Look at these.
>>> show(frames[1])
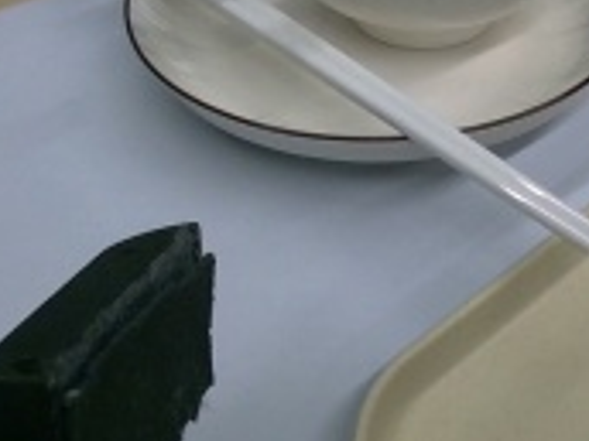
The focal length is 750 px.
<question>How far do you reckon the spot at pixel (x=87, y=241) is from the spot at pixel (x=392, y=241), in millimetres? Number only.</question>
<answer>94</answer>
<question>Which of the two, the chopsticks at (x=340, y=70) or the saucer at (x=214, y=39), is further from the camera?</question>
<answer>saucer</answer>
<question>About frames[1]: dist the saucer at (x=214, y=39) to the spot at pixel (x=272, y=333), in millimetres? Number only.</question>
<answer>128</answer>
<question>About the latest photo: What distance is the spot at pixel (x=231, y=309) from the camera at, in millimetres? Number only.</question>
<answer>222</answer>
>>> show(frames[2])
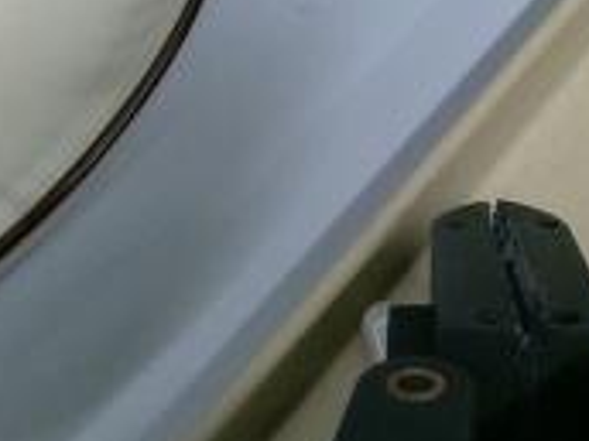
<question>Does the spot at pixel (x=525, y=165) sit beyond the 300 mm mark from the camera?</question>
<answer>Nope.</answer>
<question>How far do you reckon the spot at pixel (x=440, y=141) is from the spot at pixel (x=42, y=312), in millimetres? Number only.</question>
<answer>67</answer>
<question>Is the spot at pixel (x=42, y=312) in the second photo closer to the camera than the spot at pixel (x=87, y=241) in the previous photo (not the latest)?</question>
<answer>Yep.</answer>
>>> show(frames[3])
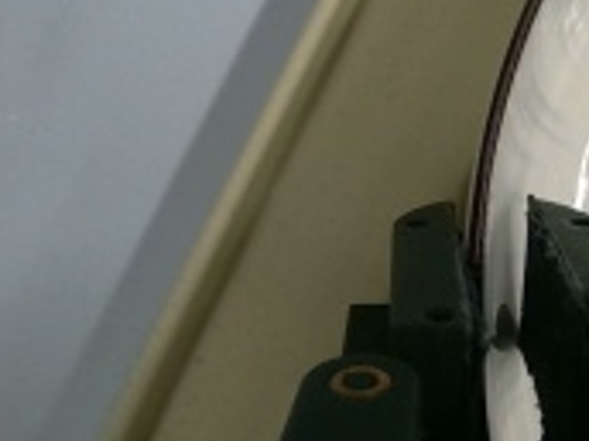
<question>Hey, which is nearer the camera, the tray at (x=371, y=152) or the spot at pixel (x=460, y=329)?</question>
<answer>spot at pixel (x=460, y=329)</answer>
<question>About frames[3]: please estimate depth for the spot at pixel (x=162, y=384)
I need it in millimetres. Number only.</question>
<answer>122</answer>
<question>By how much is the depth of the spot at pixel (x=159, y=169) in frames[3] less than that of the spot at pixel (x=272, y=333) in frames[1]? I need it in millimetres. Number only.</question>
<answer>85</answer>
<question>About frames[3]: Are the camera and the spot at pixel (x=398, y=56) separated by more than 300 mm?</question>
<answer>Nope.</answer>
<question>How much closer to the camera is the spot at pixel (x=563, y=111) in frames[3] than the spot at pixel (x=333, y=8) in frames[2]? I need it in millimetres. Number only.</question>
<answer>28</answer>
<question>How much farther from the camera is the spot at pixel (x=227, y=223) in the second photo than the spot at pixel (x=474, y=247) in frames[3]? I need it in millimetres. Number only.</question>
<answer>31</answer>
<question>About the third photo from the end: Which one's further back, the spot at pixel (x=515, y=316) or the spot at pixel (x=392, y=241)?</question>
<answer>spot at pixel (x=392, y=241)</answer>
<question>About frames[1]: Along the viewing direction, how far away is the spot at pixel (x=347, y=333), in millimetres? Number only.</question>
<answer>210</answer>
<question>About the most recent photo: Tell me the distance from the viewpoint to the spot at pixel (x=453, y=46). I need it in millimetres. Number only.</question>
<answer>133</answer>
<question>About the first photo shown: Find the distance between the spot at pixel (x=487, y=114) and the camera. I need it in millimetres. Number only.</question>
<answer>247</answer>
